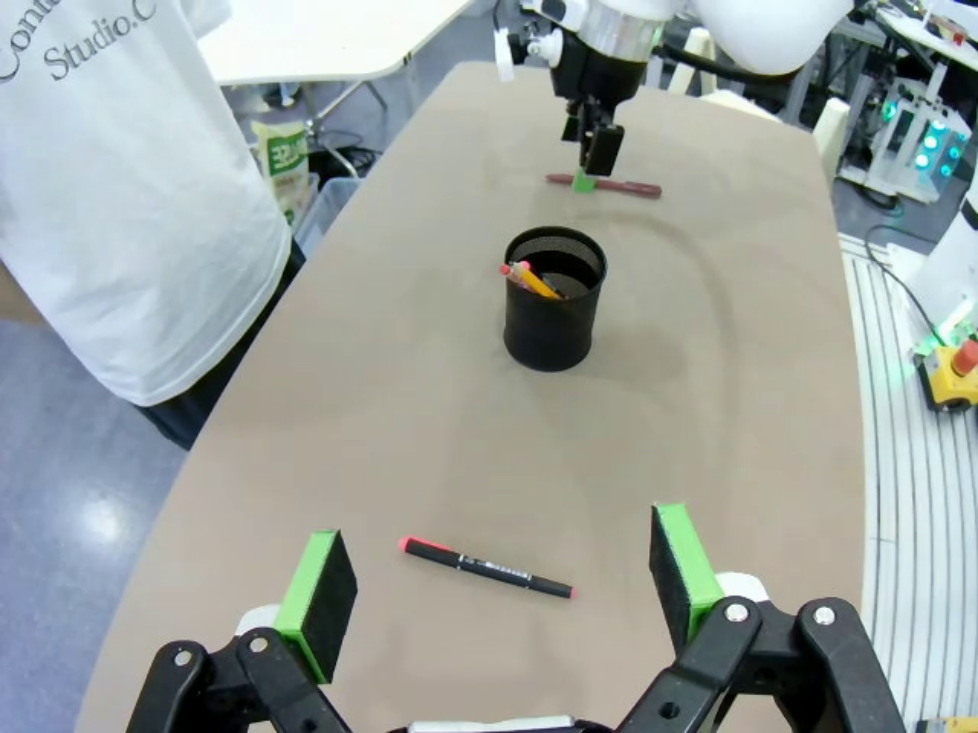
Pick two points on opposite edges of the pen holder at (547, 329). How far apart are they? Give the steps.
Physical size: about 12.6 cm
Edge pixels: (555, 226), (555, 370)
Size in the image = 370 - 226 = 144 px
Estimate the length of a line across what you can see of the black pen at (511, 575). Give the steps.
Physical size: about 13.5 cm
Edge pixels: (400, 542), (573, 594)
Size in the image = sqrt((573 - 400)^2 + (594 - 542)^2) = 181 px
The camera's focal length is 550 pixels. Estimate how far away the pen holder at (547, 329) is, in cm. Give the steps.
Depth = focal length * physical size / size in the image = 550 * 12.6 / 144 = 48.1 cm
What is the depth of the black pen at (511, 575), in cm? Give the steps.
Depth = focal length * physical size / size in the image = 550 * 13.5 / 181 = 41.0 cm
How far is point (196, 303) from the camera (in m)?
0.572
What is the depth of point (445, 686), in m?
0.355
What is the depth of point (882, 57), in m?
1.691
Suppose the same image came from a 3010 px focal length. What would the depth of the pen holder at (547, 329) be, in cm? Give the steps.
Depth = focal length * physical size / size in the image = 3010 * 12.6 / 144 = 263.4 cm
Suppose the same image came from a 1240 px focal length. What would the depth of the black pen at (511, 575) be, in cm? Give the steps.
Depth = focal length * physical size / size in the image = 1240 * 13.5 / 181 = 92.5 cm
